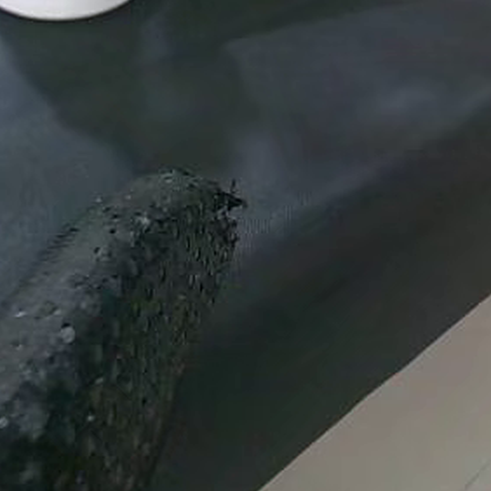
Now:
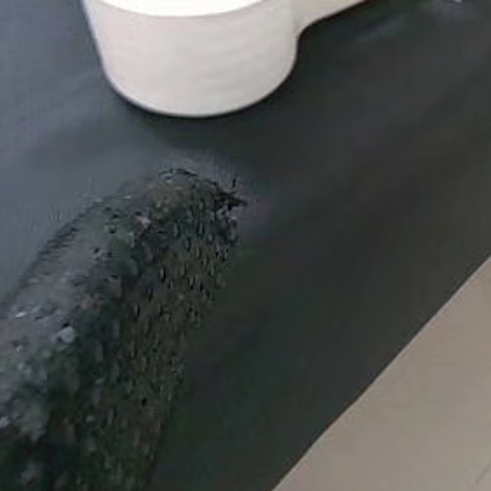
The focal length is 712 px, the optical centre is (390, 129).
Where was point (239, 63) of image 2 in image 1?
moved
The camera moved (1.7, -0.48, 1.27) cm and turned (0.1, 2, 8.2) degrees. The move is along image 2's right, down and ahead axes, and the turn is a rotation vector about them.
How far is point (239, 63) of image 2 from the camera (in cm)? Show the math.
In image 1: it moved, so can't triangulate
Depth by eye ≈ 17.7 cm
